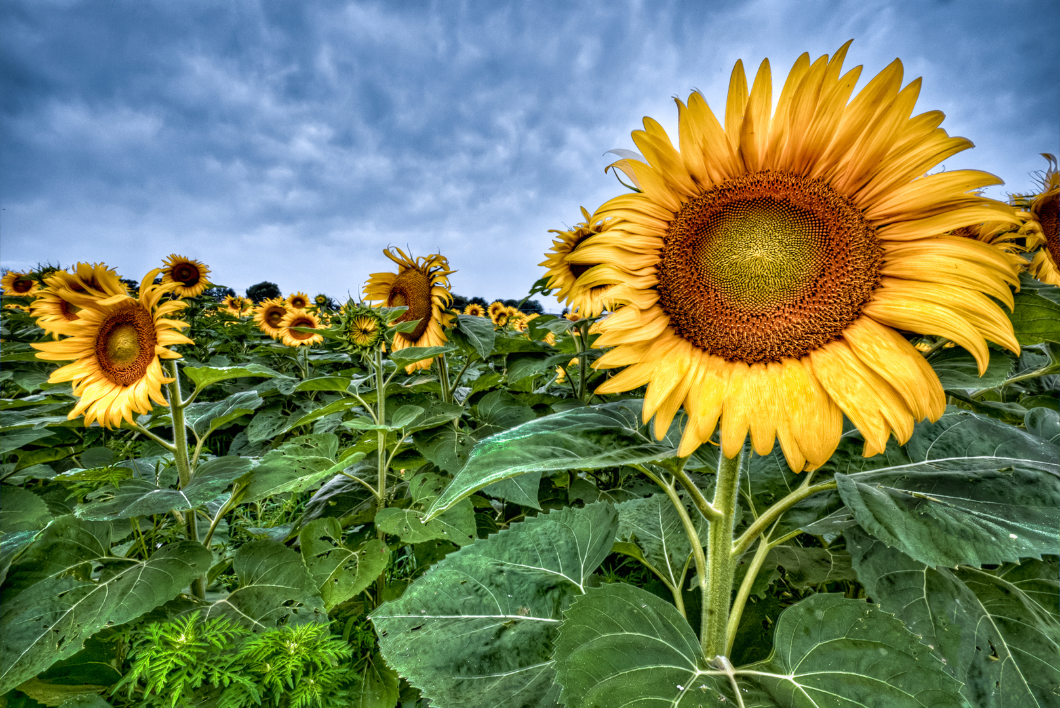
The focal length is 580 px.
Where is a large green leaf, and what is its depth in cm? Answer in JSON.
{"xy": [561, 448], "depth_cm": 30.5}
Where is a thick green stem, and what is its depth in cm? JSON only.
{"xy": [721, 558], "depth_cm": 37.7}
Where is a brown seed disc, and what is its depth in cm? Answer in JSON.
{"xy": [766, 267], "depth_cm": 36.8}
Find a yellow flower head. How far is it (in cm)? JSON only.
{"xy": [798, 265], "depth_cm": 36.1}
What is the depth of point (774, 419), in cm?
32.4
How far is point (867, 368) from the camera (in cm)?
33.2
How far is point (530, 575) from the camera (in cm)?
41.8
